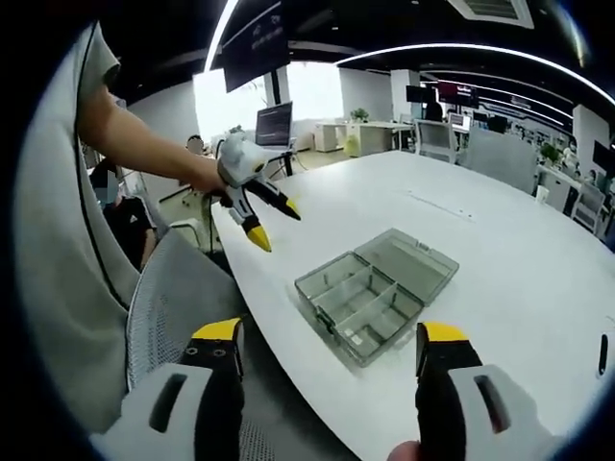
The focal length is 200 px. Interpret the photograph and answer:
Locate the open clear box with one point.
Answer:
(374,294)

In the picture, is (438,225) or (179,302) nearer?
(179,302)

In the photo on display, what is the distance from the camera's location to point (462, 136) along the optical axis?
229.7 cm

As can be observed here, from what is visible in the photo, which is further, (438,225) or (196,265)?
(438,225)

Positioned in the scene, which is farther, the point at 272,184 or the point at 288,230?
the point at 288,230

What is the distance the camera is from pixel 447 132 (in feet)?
5.557

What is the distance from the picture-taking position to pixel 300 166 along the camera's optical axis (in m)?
3.725

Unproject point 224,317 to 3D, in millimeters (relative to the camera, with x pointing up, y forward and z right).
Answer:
(-138, 285, -162)

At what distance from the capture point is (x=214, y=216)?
0.645m

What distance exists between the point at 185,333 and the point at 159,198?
469.9 centimetres

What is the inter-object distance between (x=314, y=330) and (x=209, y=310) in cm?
16.7

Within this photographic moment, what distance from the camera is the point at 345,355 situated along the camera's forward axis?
23.7 cm

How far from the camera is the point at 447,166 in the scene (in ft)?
3.026

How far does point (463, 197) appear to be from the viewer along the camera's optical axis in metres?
0.593

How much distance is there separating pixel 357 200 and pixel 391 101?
677.2cm

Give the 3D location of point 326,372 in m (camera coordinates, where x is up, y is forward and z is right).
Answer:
(-0.180, 0.219, 0.004)

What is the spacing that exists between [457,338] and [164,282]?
307mm

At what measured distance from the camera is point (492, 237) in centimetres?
39.3
